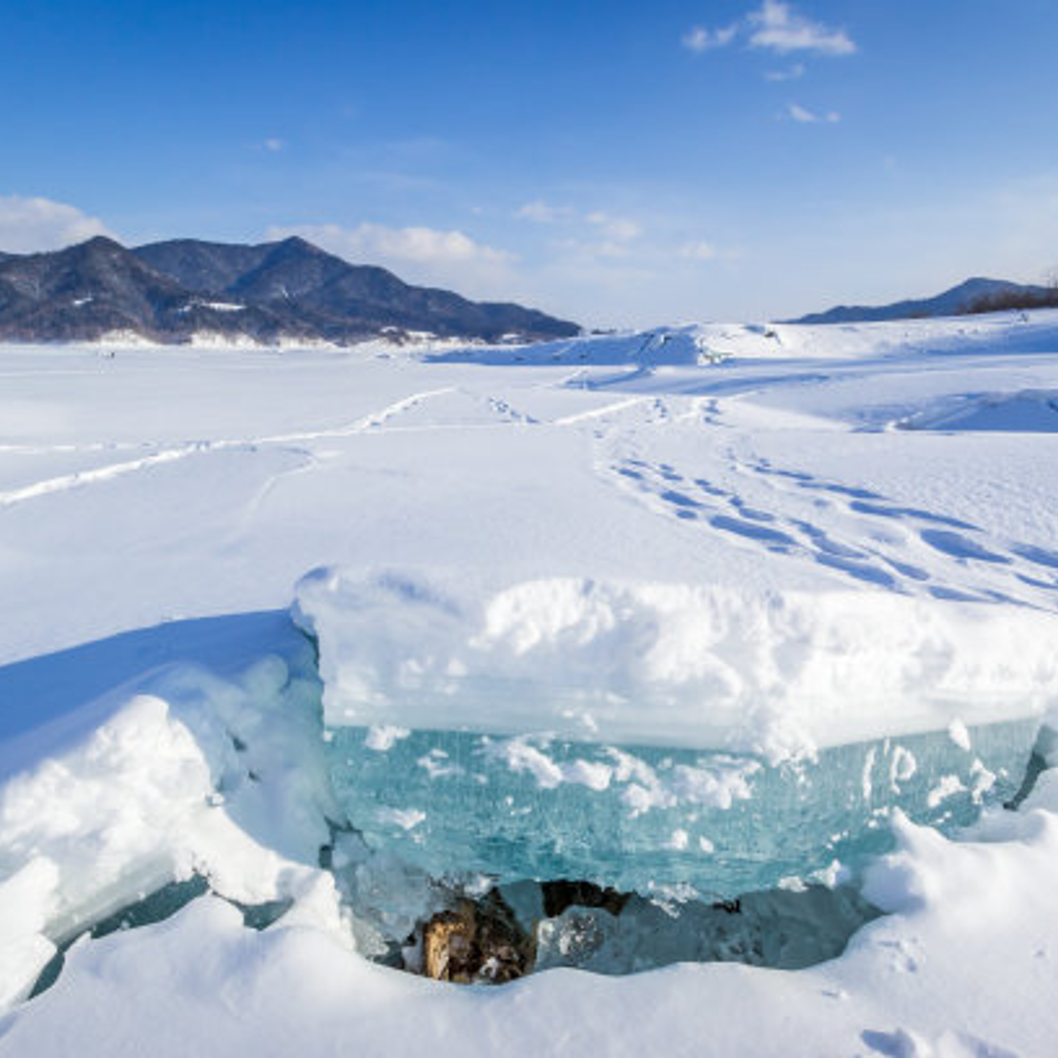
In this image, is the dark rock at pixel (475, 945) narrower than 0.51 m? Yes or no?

Yes.

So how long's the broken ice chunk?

Roughly 1.33 m.

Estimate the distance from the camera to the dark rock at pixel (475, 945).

Roughly 1.67 m.

